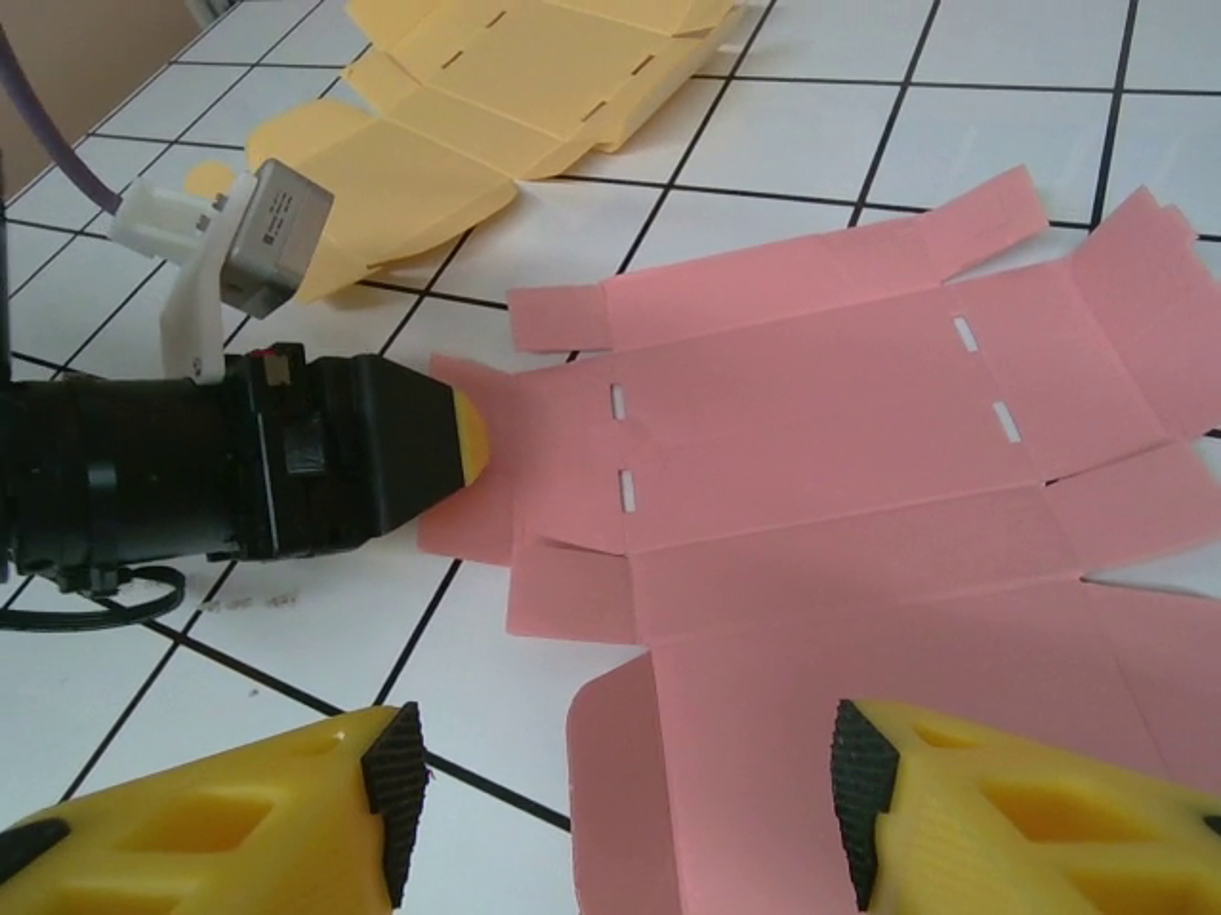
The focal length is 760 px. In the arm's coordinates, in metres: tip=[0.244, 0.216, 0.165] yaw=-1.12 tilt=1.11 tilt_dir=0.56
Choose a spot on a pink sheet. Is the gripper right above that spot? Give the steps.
Pink sheet: at (884, 458)
Where the gripper would land: (743, 898)
Error right in the image ~ 0.069 m
Error up in the image ~ 0.142 m
Image right, in the arm's axes = (cos(yaw), sin(yaw)) = (cos(-1.12), sin(-1.12)) = (0.436, -0.900)
Image up, in the arm's axes = (-sin(yaw), cos(yaw)) = (0.900, 0.436)
Move = error right * image right + error up * image up = 0.069 * (0.436, -0.900) + 0.142 * (0.900, 0.436) = (0.158, 0.000) m
Target = tip + move = (0.244, 0.216) + (0.158, 0.000) = (0.402, 0.216) m
Length of the move = sqrt(0.158**2 + 0.000**2) = 0.158 m
Lined up (within 0.02 m)? 0.158 >= 0.02, so no
